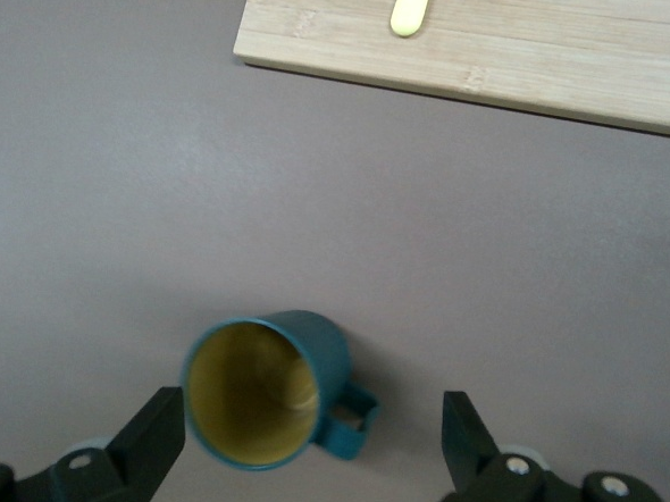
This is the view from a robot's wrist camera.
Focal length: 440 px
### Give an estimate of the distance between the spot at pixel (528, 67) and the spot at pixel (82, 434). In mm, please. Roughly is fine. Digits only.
446

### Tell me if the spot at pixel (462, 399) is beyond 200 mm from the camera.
No.

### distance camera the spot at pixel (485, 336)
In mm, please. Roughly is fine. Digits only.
301

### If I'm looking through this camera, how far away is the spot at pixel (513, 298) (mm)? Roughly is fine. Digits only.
299

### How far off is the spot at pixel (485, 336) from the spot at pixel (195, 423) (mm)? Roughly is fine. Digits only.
193

